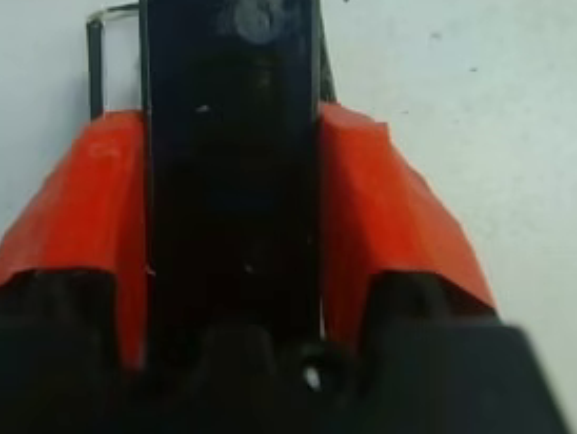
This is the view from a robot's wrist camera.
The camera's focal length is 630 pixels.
**Guess how far the point at (504, 296) is from the lens. Measure in centimetres.**
14.3

**I'm checking: the point at (396, 281) further than 4.2 centimeters from the camera?**
yes

**How far is the point at (386, 215) from me, looking through this camera in centimetres?**
8.6

**Which of the point at (559, 333) and the point at (361, 165) is at the front, depth-wise?**
point at (361, 165)

